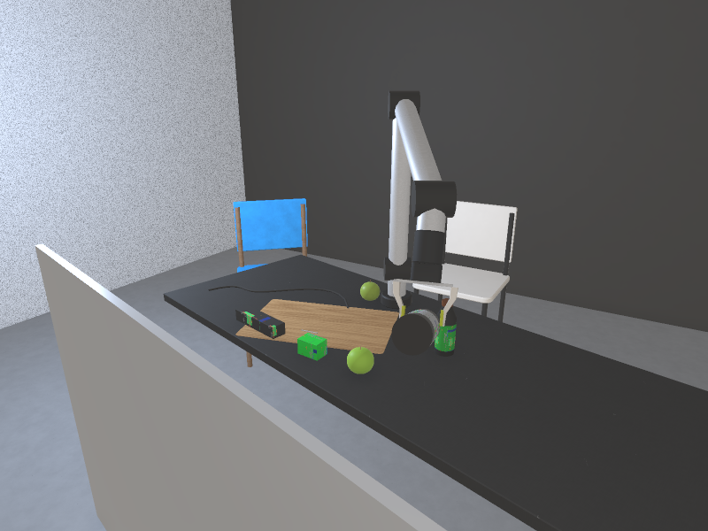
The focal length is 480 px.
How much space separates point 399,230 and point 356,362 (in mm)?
488

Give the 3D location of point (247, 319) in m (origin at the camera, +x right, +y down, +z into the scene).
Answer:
(-0.320, 0.163, 1.432)

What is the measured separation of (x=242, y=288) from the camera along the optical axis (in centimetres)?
171.5

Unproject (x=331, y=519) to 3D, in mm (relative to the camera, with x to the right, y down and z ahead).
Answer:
(-27, 307, 576)

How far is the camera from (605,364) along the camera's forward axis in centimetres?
123.2

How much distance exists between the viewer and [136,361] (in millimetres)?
964

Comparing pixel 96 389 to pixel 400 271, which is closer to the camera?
pixel 96 389

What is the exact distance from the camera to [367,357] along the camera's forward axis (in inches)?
45.83

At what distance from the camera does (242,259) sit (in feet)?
9.301

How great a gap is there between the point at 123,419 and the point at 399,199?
0.942 meters

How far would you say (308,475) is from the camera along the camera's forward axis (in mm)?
589

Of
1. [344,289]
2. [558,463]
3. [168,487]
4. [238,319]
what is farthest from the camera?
[344,289]

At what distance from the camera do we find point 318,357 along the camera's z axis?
1.249 meters

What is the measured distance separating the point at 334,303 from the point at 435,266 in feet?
2.157

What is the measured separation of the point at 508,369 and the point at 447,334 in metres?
0.174

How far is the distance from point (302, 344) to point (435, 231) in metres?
0.497

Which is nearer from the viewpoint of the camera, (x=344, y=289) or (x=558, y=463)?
(x=558, y=463)

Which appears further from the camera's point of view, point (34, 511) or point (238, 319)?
point (34, 511)

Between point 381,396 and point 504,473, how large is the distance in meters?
0.317

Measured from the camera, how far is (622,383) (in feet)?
3.767

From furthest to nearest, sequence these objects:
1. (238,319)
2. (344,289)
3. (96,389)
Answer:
(344,289), (238,319), (96,389)

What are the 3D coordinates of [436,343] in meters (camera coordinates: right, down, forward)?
(0.221, 0.209, 1.273)
